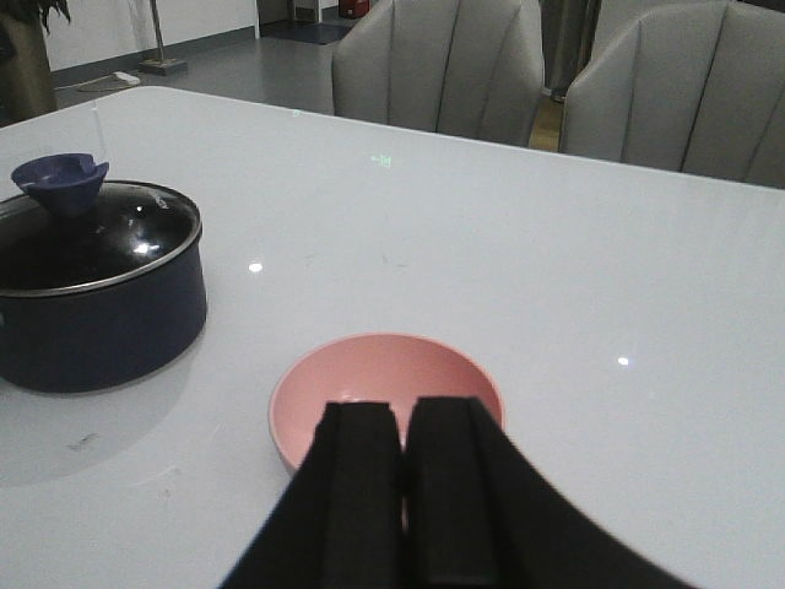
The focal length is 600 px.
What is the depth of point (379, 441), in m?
0.098
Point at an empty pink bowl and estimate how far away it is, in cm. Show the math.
Pixel: (386, 393)
Edge pixels: (269, 416), (481, 368)
Size in the image = sqrt((481 - 269)^2 + (416 - 368)^2) = 217 px
Physical size ≈ 13.4 cm
Distance from the camera = focal length * physical size / size in the image = 600 * 13.4 / 217 = 37.1 cm
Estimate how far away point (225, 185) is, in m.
0.749
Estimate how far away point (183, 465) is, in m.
0.379
